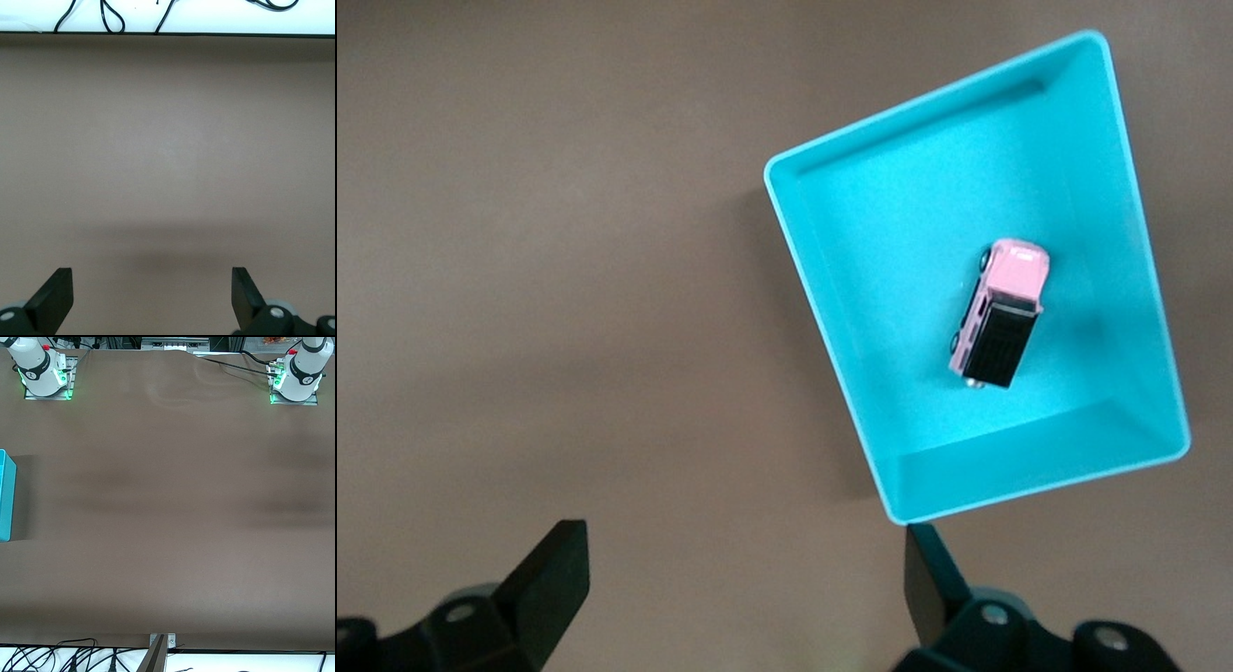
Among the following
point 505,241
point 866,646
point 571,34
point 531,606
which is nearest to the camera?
point 531,606

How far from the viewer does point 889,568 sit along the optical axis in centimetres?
59.2

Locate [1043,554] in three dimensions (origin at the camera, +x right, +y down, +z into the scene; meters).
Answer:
(0.267, 0.226, 0.564)

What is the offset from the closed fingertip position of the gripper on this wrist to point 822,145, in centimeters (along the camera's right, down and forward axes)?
(3.5, -19.9, 22.7)

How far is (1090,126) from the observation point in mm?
392

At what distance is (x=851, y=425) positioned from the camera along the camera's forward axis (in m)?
0.55

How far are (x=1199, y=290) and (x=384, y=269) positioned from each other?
798 mm

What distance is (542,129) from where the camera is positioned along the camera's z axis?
0.51m

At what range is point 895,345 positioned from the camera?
524mm

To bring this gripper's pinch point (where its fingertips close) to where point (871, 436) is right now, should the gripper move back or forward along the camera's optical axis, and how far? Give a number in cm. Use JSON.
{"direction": "forward", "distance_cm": 30.7}

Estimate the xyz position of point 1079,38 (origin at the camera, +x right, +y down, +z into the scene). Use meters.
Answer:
(0.189, -0.195, 0.349)

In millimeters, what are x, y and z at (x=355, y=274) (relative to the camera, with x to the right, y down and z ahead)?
(-462, -69, 573)

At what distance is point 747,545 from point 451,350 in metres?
0.39

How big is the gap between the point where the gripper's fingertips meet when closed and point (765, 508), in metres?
0.45

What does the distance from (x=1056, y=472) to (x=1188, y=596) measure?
0.27 metres

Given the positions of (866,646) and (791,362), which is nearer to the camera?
(791,362)

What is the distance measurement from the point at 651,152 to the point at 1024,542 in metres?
0.54

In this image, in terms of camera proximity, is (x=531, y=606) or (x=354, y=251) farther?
(x=354, y=251)

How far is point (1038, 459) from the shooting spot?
470 millimetres

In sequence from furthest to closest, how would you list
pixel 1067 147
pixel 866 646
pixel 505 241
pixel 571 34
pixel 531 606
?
pixel 866 646, pixel 505 241, pixel 571 34, pixel 1067 147, pixel 531 606

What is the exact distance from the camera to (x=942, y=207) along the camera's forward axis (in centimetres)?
48.4

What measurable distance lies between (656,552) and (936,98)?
0.55 meters

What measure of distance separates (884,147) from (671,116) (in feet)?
0.64

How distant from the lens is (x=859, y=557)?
0.59 meters

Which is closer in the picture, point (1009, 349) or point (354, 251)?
point (1009, 349)

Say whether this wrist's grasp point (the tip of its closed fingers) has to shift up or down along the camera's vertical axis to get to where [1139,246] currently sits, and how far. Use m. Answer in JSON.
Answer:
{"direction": "up", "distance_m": 0.125}

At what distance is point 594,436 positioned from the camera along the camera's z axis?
1.939ft
